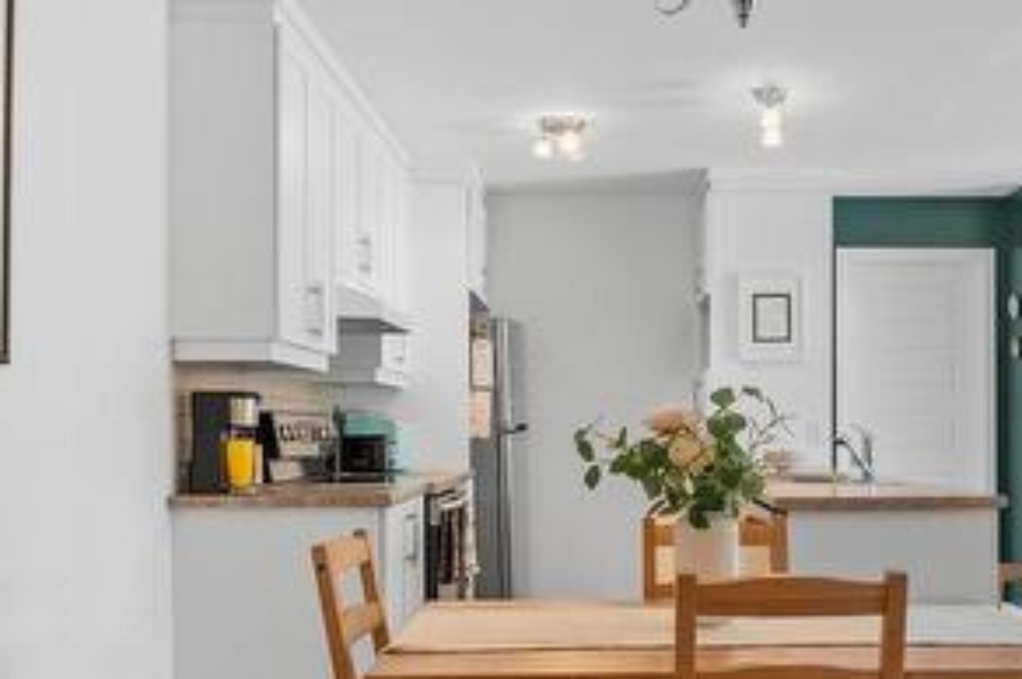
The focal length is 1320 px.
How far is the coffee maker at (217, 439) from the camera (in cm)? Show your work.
Endpoints: (219, 390), (219, 494)
Physical span ≈ 30.5 cm
Apparent span = 494 - 390 = 104 px
Distance from the camera = focal length × physical span / apparent span = 1320 × 30.5 / 104 = 387.1 cm
